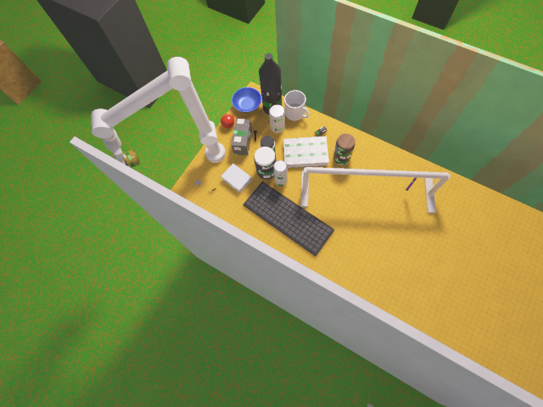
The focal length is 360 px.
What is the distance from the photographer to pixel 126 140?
2.544 meters

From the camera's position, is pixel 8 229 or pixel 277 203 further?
pixel 8 229

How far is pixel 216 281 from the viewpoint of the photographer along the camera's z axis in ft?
7.037

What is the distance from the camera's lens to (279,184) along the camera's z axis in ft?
4.798

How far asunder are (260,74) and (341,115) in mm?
736

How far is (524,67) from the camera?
1231 mm

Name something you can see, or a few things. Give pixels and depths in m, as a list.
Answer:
- can (280, 173): 1.365 m
- mug (294, 102): 1.610 m
- keyboard (288, 218): 1.410 m
- book (305, 152): 1.499 m

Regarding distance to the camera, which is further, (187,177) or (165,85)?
(187,177)

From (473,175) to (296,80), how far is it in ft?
3.447

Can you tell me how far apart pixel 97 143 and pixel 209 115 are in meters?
0.822

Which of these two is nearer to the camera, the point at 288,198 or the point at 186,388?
the point at 288,198

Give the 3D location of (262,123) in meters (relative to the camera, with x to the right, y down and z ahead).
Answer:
(-0.040, -0.359, 1.597)

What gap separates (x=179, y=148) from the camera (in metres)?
2.496

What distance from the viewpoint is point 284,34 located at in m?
1.690

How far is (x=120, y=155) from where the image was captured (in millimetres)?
1319

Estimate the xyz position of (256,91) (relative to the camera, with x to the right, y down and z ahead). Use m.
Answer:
(-0.068, -0.509, 1.626)

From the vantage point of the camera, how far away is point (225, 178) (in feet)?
4.830

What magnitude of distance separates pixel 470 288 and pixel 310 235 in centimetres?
60.6
